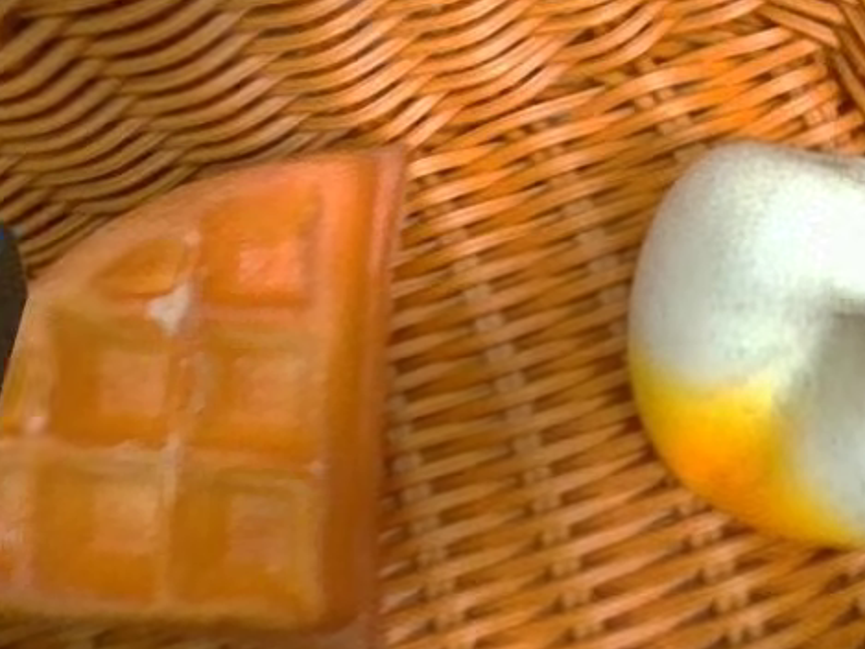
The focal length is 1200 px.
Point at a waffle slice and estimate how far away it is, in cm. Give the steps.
Location: (172, 406)
Endpoints: (163, 625), (214, 178)
Span in the image = √((214 − 163)² + (625 − 178)²) = 450 px
Actual span ≈ 7.3 cm
Distance = focal length × actual span / span in the image = 1200 × 7.3 / 450 = 19.5 cm
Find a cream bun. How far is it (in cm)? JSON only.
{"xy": [799, 351], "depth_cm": 18.7}
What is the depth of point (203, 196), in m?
0.198
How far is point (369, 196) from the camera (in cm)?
19.7
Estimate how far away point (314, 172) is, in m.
0.196
